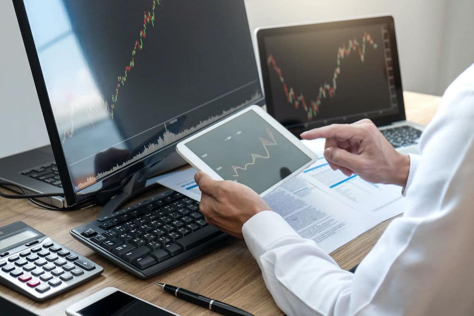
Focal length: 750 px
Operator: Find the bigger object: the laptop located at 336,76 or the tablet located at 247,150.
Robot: the laptop
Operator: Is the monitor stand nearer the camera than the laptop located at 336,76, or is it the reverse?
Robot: the monitor stand
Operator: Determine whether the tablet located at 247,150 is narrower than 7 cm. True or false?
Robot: false
